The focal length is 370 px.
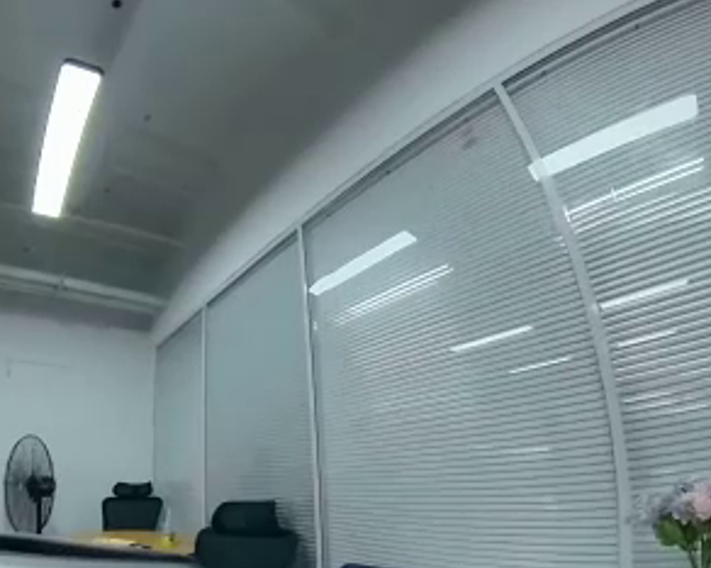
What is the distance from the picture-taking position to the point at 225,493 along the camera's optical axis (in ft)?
5.84

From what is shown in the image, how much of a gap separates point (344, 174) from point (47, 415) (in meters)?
3.03

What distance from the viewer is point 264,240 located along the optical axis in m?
2.20

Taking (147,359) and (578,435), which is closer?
(578,435)

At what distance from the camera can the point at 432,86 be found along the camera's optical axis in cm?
162.1

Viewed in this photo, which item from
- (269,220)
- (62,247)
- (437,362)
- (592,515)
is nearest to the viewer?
(592,515)

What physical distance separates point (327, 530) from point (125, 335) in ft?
9.59

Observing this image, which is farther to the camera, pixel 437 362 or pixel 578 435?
pixel 437 362

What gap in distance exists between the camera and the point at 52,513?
1918mm

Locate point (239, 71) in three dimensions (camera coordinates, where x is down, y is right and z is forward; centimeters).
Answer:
(-153.4, -73.3, 251.0)

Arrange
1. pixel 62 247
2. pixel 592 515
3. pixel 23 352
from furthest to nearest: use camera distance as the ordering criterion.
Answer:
pixel 62 247
pixel 23 352
pixel 592 515

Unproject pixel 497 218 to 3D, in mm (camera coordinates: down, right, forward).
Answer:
(-224, 463, 1253)

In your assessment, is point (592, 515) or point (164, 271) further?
point (164, 271)

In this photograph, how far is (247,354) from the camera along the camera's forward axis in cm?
202.0

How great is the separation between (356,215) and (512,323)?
871 millimetres

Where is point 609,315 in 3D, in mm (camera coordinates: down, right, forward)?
(47, 674, 933)

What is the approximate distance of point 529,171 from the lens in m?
1.22

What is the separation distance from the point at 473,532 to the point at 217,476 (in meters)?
1.59

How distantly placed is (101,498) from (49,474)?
0.50 m

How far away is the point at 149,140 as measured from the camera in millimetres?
2749

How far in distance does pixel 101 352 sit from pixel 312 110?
274.8 cm

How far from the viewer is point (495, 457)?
987 millimetres

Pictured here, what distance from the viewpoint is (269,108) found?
2.67m
